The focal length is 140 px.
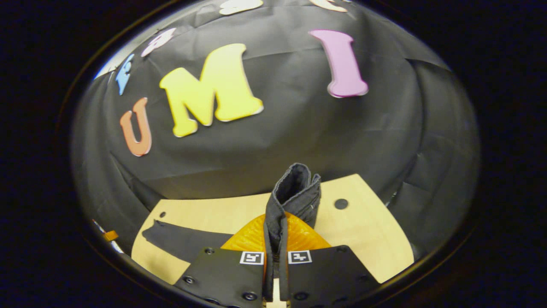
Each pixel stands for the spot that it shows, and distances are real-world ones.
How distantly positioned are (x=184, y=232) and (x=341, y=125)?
739 mm

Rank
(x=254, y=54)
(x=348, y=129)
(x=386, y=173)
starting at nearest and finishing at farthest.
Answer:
(x=254, y=54), (x=348, y=129), (x=386, y=173)

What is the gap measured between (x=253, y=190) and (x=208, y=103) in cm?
41.1

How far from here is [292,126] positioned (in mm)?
411

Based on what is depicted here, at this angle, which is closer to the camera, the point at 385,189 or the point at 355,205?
the point at 355,205

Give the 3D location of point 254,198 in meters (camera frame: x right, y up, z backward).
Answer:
(-0.084, -0.191, -0.538)

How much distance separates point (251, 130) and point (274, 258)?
39.3cm

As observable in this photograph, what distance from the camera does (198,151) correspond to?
0.444 metres

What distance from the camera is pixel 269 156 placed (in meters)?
0.460

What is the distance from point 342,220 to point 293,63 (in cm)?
55.9

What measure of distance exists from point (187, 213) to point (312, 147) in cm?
64.4

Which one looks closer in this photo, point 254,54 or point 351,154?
point 254,54

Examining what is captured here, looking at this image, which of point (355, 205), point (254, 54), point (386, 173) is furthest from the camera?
point (386, 173)

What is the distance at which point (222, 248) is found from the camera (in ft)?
0.209

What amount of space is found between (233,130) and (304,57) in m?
0.350

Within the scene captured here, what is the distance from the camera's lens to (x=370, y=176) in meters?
0.511

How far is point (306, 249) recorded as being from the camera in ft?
0.232

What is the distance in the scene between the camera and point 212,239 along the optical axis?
13.03 inches

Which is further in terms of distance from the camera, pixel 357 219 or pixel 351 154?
pixel 351 154

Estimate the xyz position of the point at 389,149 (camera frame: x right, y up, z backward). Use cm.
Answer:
(50.3, 3.9, -44.2)

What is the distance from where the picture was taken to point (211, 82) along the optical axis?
33.9 cm

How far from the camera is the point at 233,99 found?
0.368 m

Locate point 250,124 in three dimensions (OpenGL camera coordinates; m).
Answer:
(-0.074, 0.117, -0.405)
